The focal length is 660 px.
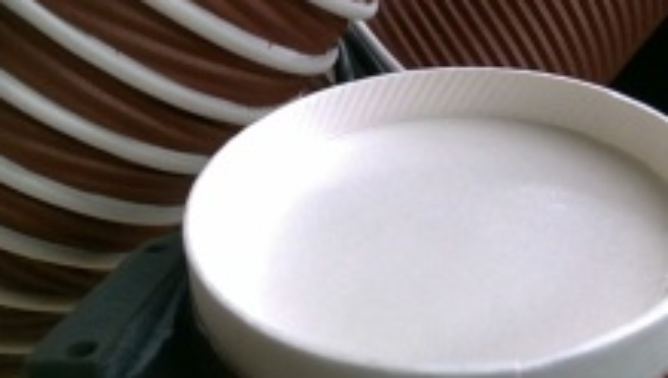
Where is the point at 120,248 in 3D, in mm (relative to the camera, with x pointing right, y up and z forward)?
(-41, -12, 132)

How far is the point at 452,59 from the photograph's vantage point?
0.180 metres

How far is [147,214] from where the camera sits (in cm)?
13.6

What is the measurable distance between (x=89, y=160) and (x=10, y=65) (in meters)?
0.020

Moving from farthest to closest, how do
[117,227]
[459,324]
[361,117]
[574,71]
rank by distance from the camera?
[574,71] → [117,227] → [361,117] → [459,324]

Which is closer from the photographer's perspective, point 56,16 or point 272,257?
point 272,257

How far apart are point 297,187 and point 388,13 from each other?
11.0 cm

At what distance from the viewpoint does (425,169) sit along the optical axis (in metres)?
0.091

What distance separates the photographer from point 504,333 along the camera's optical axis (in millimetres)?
66

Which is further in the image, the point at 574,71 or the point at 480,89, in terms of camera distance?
the point at 574,71

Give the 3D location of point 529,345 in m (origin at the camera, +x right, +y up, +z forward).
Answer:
(0.020, -0.016, 0.064)

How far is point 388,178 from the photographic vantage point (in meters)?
0.090

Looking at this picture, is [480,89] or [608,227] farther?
[480,89]

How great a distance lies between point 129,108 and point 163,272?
4.3 cm

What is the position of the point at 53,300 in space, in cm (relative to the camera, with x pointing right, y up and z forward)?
(-5.6, -2.3, 13.8)

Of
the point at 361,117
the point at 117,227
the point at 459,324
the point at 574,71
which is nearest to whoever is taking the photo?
the point at 459,324

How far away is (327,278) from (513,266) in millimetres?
21

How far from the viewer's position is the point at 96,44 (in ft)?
0.362

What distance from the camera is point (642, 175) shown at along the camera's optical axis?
0.084m

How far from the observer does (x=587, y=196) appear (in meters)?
0.082

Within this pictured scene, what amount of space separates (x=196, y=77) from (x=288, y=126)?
0.031 m

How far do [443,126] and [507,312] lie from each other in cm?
3.9

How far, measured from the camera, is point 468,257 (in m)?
0.076
